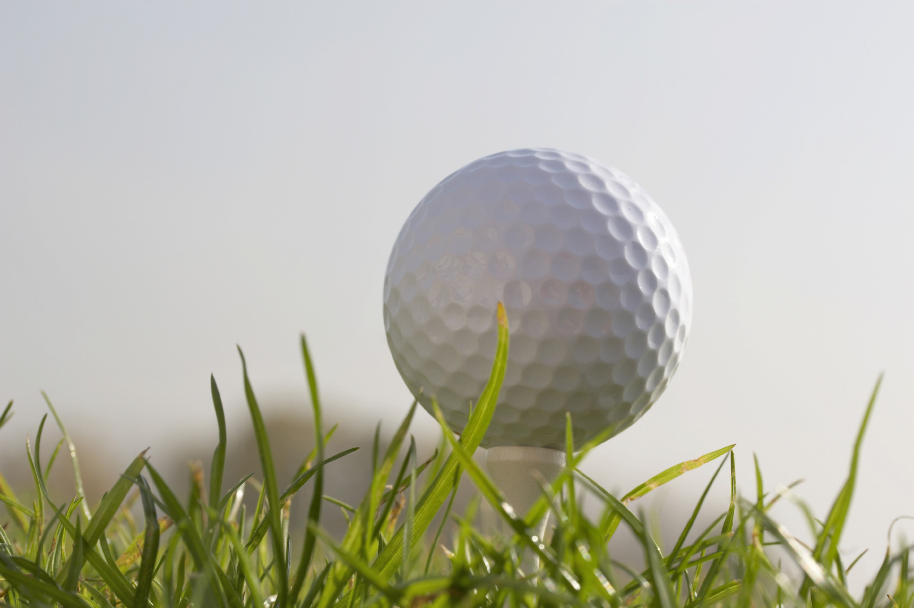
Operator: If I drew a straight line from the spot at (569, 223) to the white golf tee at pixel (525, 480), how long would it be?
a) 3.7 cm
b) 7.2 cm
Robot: a) 3.7 cm
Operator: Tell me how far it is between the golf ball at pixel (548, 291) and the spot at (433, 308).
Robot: 1.6 cm
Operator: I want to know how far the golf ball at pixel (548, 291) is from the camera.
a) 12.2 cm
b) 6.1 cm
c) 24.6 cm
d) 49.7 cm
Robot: a) 12.2 cm
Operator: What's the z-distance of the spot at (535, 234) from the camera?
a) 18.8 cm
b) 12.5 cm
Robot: b) 12.5 cm
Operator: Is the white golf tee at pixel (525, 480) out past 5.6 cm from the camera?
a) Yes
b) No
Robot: a) Yes
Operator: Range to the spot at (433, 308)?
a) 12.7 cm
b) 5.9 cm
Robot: a) 12.7 cm
